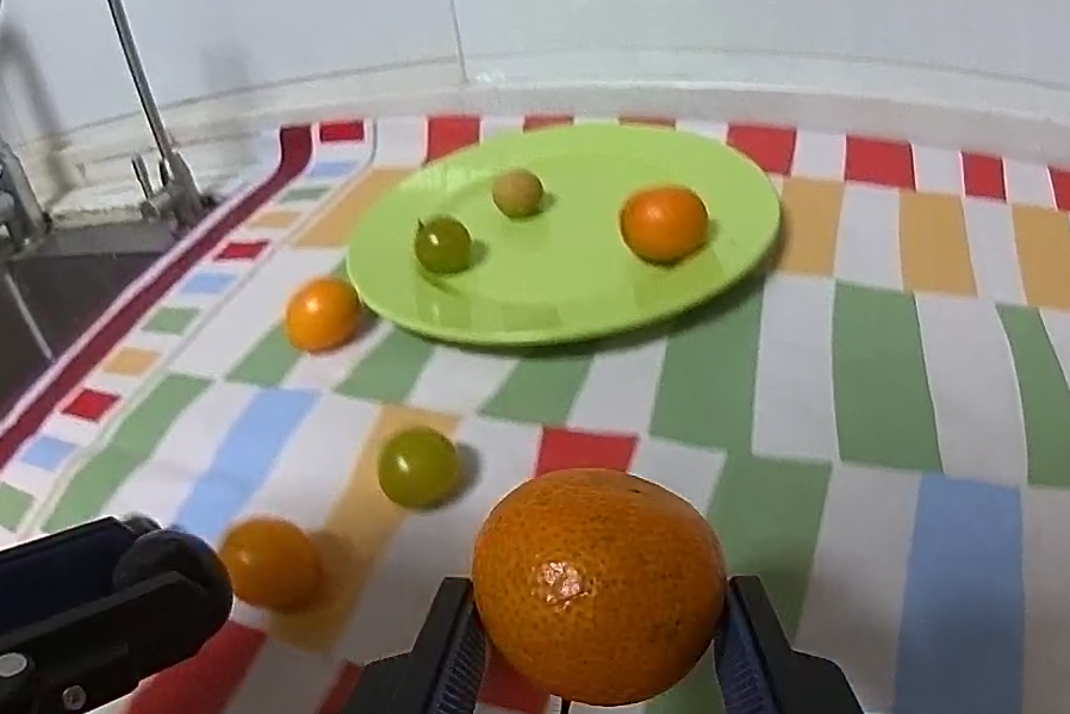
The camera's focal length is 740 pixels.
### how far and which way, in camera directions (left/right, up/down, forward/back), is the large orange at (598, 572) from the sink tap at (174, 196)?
32.1 cm to the right, 17.8 cm down, 37.4 cm back

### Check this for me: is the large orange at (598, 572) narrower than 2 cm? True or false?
false

